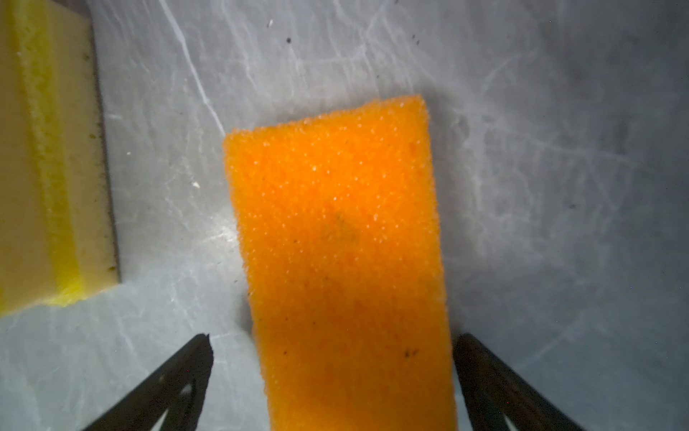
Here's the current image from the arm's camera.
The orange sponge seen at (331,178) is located 6.3 cm from the end effector's fingertips.
